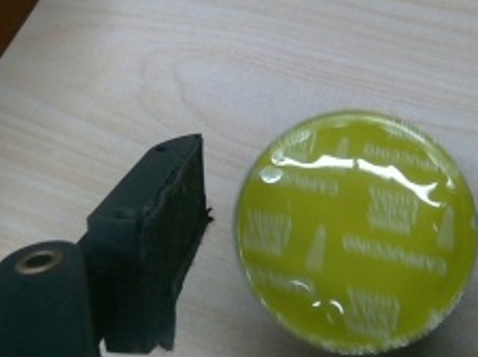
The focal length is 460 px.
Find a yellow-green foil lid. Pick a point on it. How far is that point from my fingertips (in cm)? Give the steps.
Where the fingertips would meet: at (339, 160), depth ≈ 11.2 cm
Yellow-green foil lid: at (357, 234), depth ≈ 9.7 cm
Ahead = object depth - fingertip depth = 9.7 - 11.2 = -1.5 cm
Right of the fingertips ≈ 0.3 cm
Down from the fingertips ≈ 1.5 cm
Distance = √(ahead² + right² + down²) = √((-1.5)² + 0.3² + 1.5²) = 2.1 cm
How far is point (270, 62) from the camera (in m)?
0.161
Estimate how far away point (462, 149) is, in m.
0.143
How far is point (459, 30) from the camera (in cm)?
16.2
